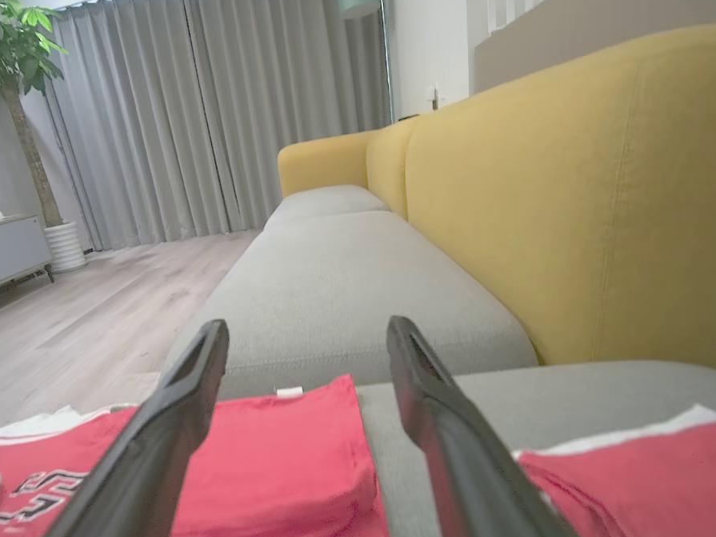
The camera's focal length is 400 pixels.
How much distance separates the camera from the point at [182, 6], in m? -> approximately 3.088m
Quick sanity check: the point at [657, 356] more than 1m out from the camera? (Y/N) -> N
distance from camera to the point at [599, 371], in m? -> approximately 0.412m
